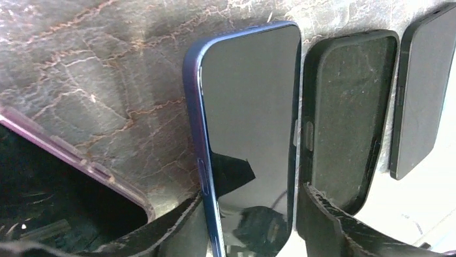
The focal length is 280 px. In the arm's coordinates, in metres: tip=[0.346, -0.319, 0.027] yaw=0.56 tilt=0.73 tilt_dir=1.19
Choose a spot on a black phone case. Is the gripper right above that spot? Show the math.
Black phone case: at (339, 158)
Going straight down, the gripper lands at: (256, 192)
Error right in the picture ~ 0.087 m
Error up in the picture ~ -0.013 m (measured in the arm's xy plane; from this camera angle, the point appears above the landing spot)
Picture right, in the arm's axes = (cos(yaw), sin(yaw)) = (cos(0.56), sin(0.56)) = (0.847, 0.531)
Picture up, in the arm's axes = (-sin(yaw), cos(yaw)) = (-0.531, 0.847)
Move = error right * picture right + error up * picture up = 0.087 * (0.847, 0.531) + (-0.013) * (-0.531, 0.847) = (0.081, 0.035) m
Goal = tip + move = (0.346, -0.319) + (0.081, 0.035) = (0.427, -0.284) m
Distance to move = sqrt(0.081**2 + 0.035**2) = 0.088 m
Lined up (within 0.02 m)? 0.088 >= 0.02, so no
